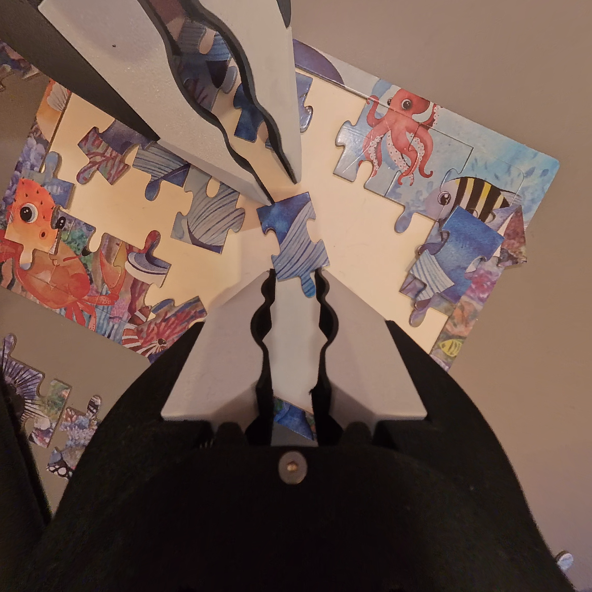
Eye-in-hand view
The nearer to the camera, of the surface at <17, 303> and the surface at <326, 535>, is the surface at <326, 535>.
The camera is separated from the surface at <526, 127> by 0.145 metres.
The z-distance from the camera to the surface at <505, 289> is 0.150 metres.
